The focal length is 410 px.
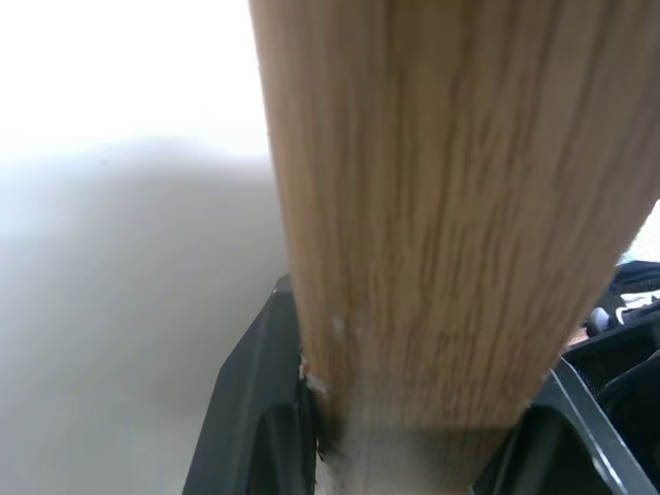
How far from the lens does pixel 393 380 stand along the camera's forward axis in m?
0.056

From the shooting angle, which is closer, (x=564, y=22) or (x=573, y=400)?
(x=564, y=22)

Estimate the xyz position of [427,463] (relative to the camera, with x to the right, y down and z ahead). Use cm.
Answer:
(1.6, 3.5, 6.5)

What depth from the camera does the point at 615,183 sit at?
0.150ft

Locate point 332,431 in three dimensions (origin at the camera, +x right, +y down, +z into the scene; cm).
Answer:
(0.0, 2.9, 6.4)

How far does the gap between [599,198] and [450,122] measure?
20 millimetres

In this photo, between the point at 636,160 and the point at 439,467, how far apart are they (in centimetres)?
5.3

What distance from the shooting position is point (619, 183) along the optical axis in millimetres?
46

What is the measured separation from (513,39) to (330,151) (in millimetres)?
21

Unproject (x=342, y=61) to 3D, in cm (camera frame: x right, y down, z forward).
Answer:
(0.1, -1.9, 4.1)

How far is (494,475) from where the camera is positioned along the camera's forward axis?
64mm

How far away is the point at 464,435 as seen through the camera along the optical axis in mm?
60

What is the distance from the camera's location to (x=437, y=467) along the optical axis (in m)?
0.065

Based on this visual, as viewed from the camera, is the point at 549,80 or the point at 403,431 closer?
the point at 549,80

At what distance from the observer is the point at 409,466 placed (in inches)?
2.60

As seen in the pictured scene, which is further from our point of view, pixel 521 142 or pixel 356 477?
pixel 356 477

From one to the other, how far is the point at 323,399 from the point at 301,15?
1.98 inches

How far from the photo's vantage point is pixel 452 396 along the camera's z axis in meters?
0.056

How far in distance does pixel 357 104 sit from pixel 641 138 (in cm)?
3.1

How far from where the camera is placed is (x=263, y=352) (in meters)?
0.064
